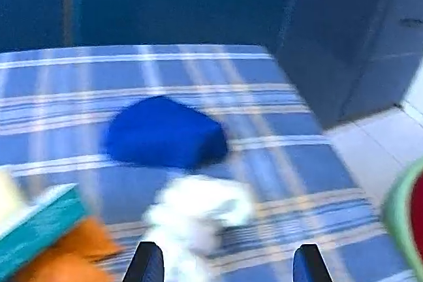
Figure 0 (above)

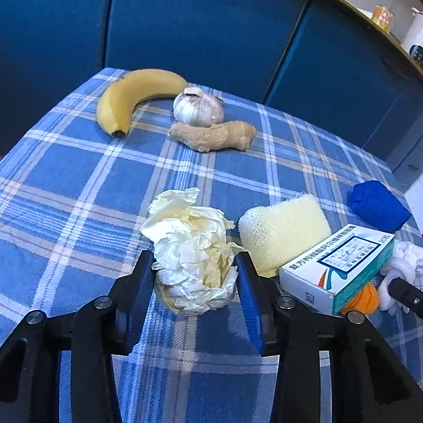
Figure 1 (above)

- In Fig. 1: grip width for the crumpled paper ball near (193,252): 38 millimetres
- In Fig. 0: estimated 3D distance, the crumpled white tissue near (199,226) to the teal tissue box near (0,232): 111 millimetres
